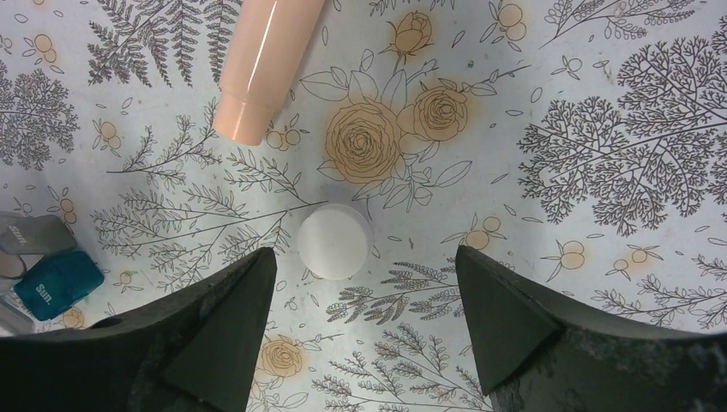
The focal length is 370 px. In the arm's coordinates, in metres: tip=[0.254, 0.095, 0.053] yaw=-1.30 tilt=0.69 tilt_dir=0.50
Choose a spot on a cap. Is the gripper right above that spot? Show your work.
Cap: pixel (243, 118)
Spot straight below the gripper: (384, 225)
Error right in the image ~ -0.061 m
Error up in the image ~ 0.055 m
Image right, in the arm's axes = (cos(yaw), sin(yaw)) = (cos(-1.30), sin(-1.30)) = (0.267, -0.964)
Image up, in the arm's axes = (-sin(yaw), cos(yaw)) = (0.964, 0.267)
Move = error right * image right + error up * image up = -0.061 * (0.267, -0.964) + 0.055 * (0.964, 0.267) = (0.037, 0.073) m
Goal = tip + move = (0.254, 0.095) + (0.037, 0.073) = (0.291, 0.168) m
Distance to move = sqrt(0.037**2 + 0.073**2) = 0.082 m
Lined up (within 0.02 m)? 0.082 >= 0.02, so no
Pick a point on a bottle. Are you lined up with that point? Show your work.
Bottle: pixel (276, 23)
Spot straight below the gripper: (384, 225)
Error right in the image ~ -0.041 m
Error up in the image ~ 0.094 m
Image right, in the arm's axes = (cos(yaw), sin(yaw)) = (cos(-1.30), sin(-1.30)) = (0.267, -0.964)
Image up, in the arm's axes = (-sin(yaw), cos(yaw)) = (0.964, 0.267)
Move = error right * image right + error up * image up = -0.041 * (0.267, -0.964) + 0.094 * (0.964, 0.267) = (0.080, 0.065) m
Goal = tip + move = (0.254, 0.095) + (0.080, 0.065) = (0.334, 0.160) m
Distance to move = sqrt(0.080**2 + 0.065**2) = 0.103 m
Lined up (within 0.02 m)? 0.103 >= 0.02, so no
